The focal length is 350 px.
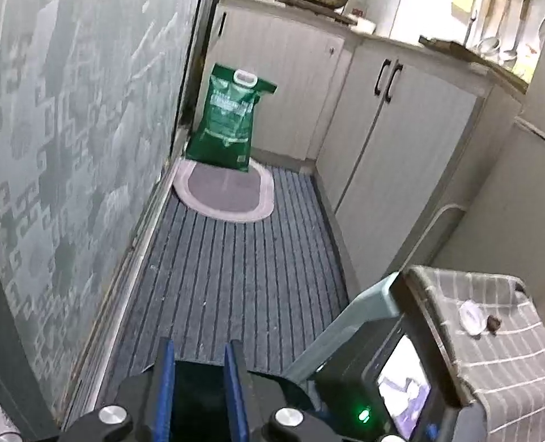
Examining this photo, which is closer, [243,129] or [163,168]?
[163,168]

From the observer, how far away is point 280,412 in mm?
74

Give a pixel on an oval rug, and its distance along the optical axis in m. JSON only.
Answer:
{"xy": [224, 187], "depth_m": 1.311}

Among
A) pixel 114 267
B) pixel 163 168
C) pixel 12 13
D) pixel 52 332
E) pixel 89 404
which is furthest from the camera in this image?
pixel 163 168

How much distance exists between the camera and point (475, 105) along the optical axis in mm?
603

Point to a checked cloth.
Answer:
(501, 339)

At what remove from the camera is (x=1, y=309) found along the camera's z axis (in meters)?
0.18

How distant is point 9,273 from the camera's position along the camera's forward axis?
0.665ft

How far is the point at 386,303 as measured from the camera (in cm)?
36.0

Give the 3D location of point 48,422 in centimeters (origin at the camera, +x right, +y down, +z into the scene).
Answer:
(-26.2, 24.3, 30.3)

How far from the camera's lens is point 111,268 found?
0.57m

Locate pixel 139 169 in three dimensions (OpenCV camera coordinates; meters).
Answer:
(-0.256, -0.105, 0.640)

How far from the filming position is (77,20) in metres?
0.22

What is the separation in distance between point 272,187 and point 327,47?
65.0cm

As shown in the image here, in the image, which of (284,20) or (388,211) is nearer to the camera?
(388,211)

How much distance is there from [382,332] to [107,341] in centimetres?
55.4

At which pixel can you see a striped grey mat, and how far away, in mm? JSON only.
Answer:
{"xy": [235, 270], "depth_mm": 955}

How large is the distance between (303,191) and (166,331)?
37.64 inches

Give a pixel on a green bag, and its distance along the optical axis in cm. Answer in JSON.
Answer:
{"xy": [231, 119], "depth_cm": 136.5}

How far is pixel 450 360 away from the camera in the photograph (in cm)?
27.1

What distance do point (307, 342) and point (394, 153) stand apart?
1.824ft
